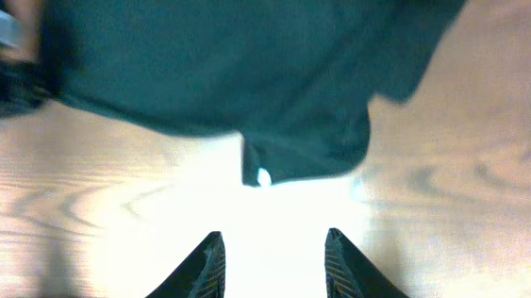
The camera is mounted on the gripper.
Operator: Could you tell me the side and height adjustment to line the gripper up with the garment at (257, 54)?
A: 22mm to the left / 7mm up B: 22mm to the right / 7mm up
Robot: A
Operator: Approach-axis distance from fingertips to the garment at (257, 54), please.
A: 357mm B: 774mm
Robot: A
